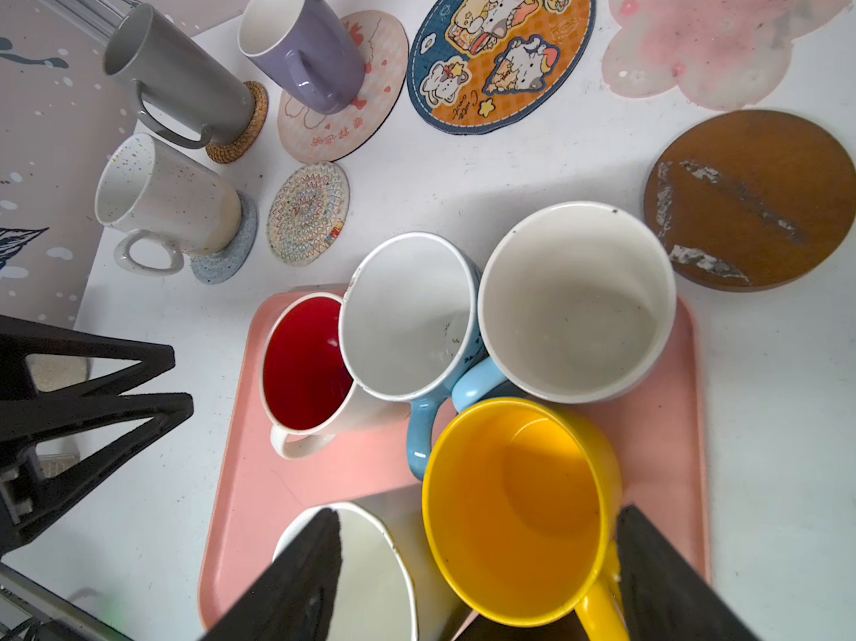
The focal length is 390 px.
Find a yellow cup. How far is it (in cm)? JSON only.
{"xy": [524, 490], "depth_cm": 24.8}
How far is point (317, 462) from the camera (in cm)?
32.5
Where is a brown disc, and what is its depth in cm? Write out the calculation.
Position in the image: (753, 186)
Edges: (706, 120), (800, 276)
Size in pixels = √((800 − 706)² + (276 − 120)²) = 182 px
Physical size ≈ 10.8 cm
Distance = focal length × physical size ÷ size in pixels = 390 × 10.8 ÷ 182 = 23.1 cm
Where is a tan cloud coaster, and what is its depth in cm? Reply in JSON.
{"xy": [222, 152], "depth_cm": 48.5}
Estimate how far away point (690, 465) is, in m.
0.223
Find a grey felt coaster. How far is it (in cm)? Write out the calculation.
Position in the image: (218, 266)
Edges: (202, 281), (255, 205)
Size in pixels = √((255 − 202)² + (281 − 205)²) = 93 px
Physical size ≈ 10.1 cm
Distance = focal length × physical size ÷ size in pixels = 390 × 10.1 ÷ 93 = 42.4 cm
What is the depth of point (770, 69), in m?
0.257
